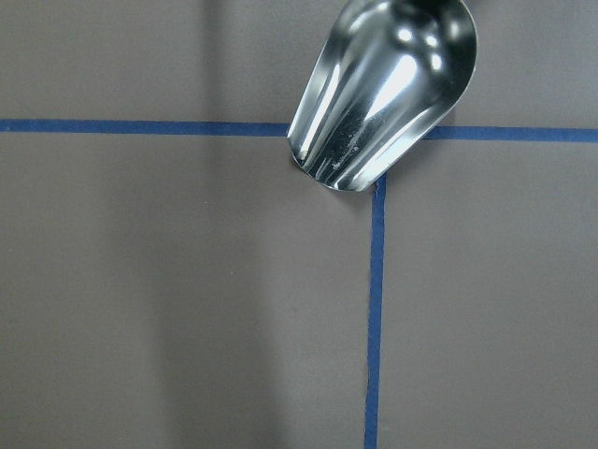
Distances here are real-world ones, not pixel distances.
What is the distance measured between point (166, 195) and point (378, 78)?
0.180m

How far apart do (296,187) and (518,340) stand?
20.9 centimetres

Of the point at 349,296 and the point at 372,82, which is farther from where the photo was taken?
the point at 349,296

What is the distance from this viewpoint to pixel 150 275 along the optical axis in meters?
0.339

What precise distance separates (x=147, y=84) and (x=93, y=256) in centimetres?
14.0

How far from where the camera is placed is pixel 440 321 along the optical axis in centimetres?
33.6

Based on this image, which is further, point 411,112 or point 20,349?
point 20,349

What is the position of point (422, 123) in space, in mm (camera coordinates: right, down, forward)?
(85, -69, 300)

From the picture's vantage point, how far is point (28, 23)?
329mm

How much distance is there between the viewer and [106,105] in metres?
0.331

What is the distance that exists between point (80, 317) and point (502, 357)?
333 mm

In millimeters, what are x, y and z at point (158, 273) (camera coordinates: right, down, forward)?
(-111, 40, 339)

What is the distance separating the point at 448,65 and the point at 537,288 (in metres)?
0.181

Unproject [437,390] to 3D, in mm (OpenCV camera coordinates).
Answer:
(108, 132, 339)

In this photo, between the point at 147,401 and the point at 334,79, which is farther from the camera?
the point at 147,401

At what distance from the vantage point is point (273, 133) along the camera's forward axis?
1.080ft

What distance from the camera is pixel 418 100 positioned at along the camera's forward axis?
301mm

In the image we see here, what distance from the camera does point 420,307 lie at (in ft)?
1.100

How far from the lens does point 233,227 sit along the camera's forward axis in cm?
33.5

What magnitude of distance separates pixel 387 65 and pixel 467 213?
0.126m

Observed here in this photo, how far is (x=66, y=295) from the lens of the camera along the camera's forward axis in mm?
342
